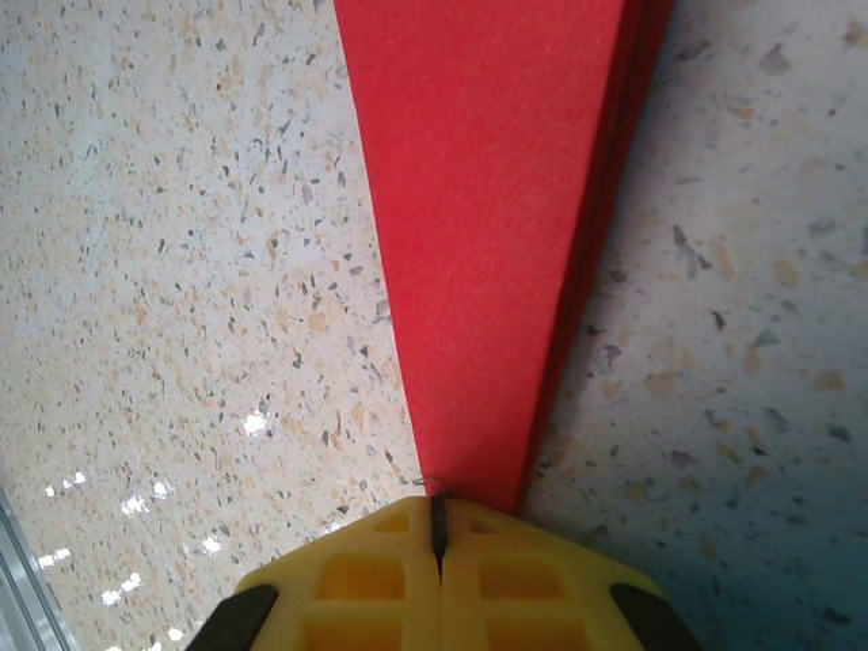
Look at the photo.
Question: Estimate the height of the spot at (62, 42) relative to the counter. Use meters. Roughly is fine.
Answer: 0.00

